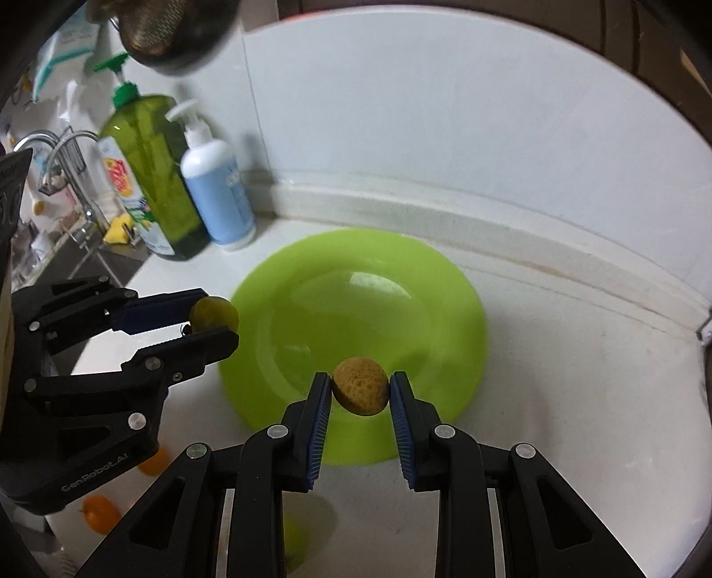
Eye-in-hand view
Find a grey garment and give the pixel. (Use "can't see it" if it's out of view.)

can't see it

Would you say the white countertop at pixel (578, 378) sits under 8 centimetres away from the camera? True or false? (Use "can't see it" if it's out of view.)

False

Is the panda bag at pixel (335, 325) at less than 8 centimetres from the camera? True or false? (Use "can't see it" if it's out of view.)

can't see it

